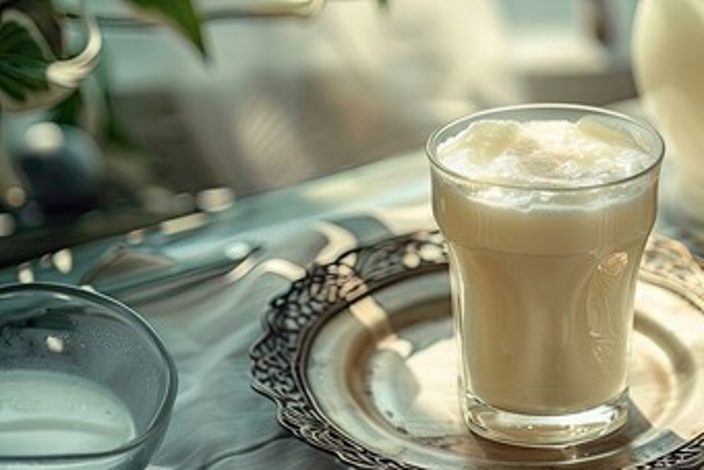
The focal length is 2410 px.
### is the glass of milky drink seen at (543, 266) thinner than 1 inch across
Nope.

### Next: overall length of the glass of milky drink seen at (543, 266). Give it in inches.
It comes to about 4.3 inches.

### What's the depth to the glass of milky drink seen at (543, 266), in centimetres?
Around 76.7 centimetres.

